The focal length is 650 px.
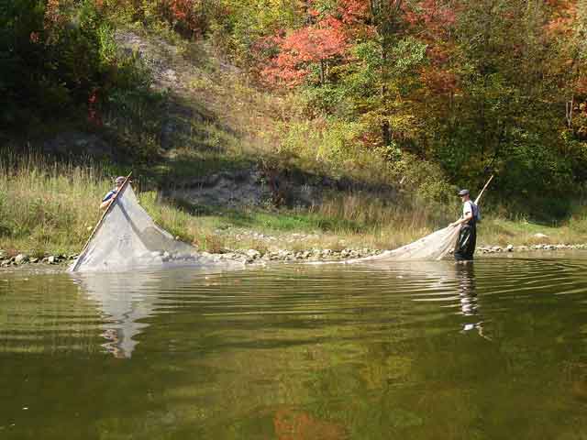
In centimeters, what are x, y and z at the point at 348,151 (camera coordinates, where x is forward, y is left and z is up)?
(2386, -204, 252)

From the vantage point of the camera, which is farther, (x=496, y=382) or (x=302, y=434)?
(x=496, y=382)

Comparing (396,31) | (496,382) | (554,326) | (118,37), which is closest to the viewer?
(496,382)

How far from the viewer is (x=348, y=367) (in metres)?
3.73

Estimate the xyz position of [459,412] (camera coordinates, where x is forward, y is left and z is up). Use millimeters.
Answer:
(2879, -735, -857)

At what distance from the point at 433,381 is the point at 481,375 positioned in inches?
12.3

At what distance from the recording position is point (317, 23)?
87.7 feet

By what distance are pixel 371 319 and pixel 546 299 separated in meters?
2.42

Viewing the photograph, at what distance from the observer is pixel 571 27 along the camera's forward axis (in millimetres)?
30078

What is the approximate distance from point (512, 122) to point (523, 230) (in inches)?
231

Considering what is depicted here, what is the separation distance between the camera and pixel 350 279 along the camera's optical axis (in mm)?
9414

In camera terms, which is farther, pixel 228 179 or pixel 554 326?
pixel 228 179

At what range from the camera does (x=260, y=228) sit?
18.1m

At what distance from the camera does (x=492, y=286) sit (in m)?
8.35

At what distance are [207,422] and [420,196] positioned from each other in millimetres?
20821

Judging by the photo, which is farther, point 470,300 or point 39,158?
point 39,158

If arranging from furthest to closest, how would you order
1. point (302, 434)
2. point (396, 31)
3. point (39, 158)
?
point (396, 31), point (39, 158), point (302, 434)

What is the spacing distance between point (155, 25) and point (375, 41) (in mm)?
12687

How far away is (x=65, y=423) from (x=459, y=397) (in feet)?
5.90

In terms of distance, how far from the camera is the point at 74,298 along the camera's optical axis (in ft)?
23.9

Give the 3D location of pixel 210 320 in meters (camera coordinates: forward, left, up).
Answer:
(5.56, 0.71, -0.86)

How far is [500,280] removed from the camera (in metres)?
9.17

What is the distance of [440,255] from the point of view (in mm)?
13445
